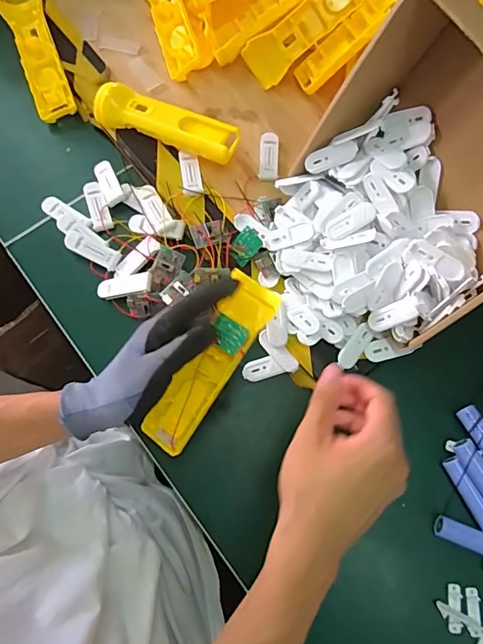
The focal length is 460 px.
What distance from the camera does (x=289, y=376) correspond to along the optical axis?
444 mm

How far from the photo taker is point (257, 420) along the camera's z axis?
0.438 metres

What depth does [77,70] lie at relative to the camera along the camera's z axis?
1.724 feet

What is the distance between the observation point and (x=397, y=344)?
17.03 inches

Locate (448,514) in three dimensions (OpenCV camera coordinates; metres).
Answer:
(0.183, 0.171, 0.404)

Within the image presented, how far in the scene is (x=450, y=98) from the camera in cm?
37.4

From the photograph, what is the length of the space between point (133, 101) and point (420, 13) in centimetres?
28.9

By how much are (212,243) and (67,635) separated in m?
0.350

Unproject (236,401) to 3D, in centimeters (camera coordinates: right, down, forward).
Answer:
(-0.5, 7.8, 44.5)

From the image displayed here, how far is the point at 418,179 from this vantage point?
41.2 cm

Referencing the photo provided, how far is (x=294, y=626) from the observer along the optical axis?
1.027 ft

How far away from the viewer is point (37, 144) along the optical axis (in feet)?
1.753

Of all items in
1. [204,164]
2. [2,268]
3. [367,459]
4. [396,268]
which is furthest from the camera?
[2,268]

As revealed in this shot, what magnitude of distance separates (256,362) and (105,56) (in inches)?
15.80

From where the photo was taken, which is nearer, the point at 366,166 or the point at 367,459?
the point at 367,459

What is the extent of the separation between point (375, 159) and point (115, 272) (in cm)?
27.5

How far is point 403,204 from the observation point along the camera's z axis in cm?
40.6

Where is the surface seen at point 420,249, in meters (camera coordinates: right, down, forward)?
(0.154, -0.062, 0.393)

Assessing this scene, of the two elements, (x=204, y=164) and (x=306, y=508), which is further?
(x=204, y=164)

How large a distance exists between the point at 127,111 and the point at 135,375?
0.294 metres

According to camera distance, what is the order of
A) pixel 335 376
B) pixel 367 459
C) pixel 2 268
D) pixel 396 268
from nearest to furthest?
pixel 367 459
pixel 335 376
pixel 396 268
pixel 2 268

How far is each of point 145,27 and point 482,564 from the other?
2.171 feet

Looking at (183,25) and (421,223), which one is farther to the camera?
(183,25)
